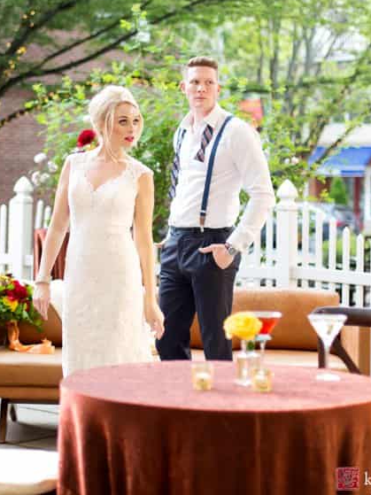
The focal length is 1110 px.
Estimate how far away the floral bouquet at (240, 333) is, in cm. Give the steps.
Edges: (253, 313), (231, 341)
Real size ≈ 12.3 cm
Size in the image = √((253 − 231)² + (341 − 313)²) = 36 px
Distance from the camera = focal length × real size ÷ size in the image = 1110 × 12.3 ÷ 36 = 379.2 cm
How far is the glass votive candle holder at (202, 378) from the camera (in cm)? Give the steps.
Edges: (202, 361), (202, 390)
Real size ≈ 10.2 cm
Size in the image = 390 − 361 = 29 px
Distance from the camera = focal length × real size ÷ size in the image = 1110 × 10.2 ÷ 29 = 390.4 cm
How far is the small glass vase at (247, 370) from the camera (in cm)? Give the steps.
Edges: (247, 350), (247, 385)
Real size ≈ 12.7 cm
Size in the image = 385 − 350 = 35 px
Distance from the camera = focal length × real size ÷ size in the image = 1110 × 12.7 ÷ 35 = 402.8 cm
